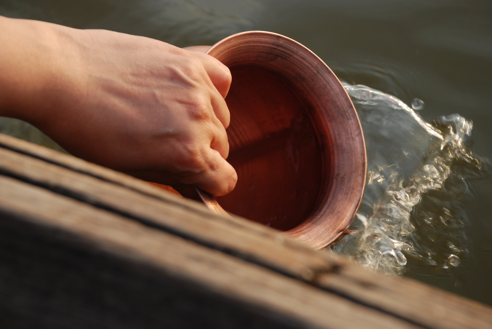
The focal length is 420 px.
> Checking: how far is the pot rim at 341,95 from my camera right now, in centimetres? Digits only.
28.2
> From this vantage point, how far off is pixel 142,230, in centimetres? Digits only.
11.7
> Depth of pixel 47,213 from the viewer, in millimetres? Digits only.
115
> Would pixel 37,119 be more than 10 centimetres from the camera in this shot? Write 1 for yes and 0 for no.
1
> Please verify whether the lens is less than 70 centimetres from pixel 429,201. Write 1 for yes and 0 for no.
1
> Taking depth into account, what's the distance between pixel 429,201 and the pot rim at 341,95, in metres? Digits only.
0.142
